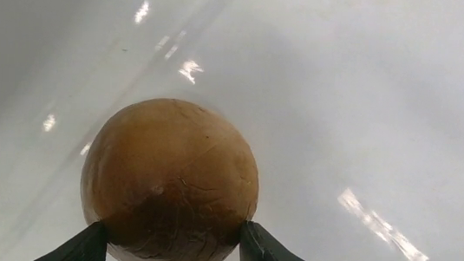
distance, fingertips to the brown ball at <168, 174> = 0.028 meters
